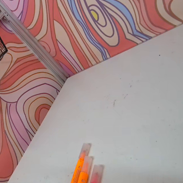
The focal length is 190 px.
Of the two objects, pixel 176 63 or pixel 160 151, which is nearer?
pixel 160 151

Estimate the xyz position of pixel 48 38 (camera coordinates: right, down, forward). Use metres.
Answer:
(-0.173, -0.199, 0.788)

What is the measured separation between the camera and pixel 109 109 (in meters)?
0.503

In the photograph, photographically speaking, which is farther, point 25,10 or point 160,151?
point 25,10

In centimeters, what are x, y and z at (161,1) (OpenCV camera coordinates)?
(15.4, -20.1, 59.2)

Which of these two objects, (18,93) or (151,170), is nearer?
(151,170)

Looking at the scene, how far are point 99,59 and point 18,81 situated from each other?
311 millimetres

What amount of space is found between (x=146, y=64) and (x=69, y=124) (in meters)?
0.232

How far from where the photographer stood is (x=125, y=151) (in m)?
0.383

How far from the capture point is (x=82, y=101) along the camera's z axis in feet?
2.032

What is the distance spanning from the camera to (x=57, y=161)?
0.478 metres

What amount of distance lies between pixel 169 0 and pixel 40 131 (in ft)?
1.580

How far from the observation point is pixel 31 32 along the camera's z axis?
789 millimetres

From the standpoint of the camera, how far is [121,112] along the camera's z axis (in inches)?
18.39

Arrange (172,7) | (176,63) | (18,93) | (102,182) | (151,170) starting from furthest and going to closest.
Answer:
(18,93) → (172,7) → (176,63) → (102,182) → (151,170)

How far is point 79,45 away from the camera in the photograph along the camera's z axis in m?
0.759

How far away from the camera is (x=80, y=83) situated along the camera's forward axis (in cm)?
71.7

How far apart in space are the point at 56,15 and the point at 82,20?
3.69 inches

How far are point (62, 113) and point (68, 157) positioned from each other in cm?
20.9

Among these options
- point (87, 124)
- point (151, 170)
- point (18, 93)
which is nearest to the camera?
point (151, 170)

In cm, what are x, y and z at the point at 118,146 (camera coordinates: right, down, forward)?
(4.7, 9.9, 39.9)

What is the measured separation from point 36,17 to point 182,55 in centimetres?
49.2

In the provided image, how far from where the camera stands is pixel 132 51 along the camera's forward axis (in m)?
0.640
